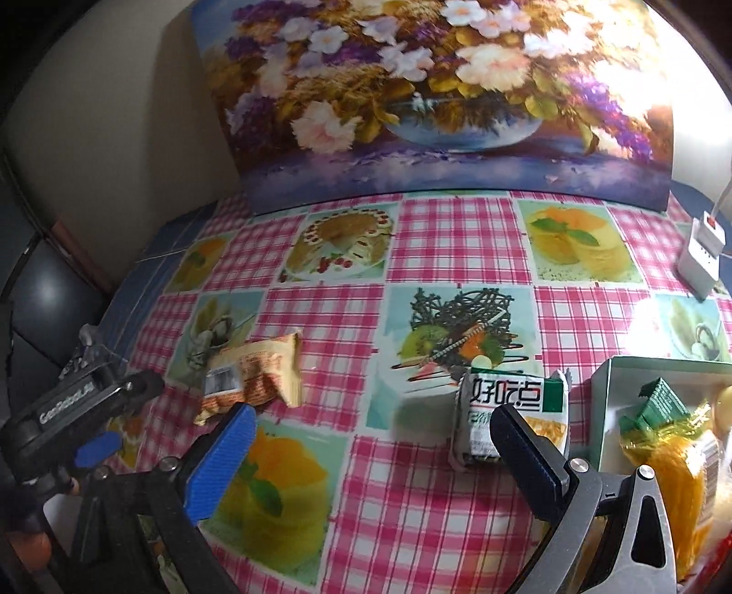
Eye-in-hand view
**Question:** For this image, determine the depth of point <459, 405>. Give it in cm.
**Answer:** About 14.4 cm.

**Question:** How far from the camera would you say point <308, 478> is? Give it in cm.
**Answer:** Estimated at 16.3 cm.

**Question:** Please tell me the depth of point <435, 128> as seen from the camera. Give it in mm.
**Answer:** Roughly 237 mm.

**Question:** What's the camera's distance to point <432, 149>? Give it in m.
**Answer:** The depth is 0.255 m.

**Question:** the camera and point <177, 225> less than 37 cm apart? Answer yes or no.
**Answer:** no

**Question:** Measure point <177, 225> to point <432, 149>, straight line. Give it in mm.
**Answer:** Somewhere around 580 mm.

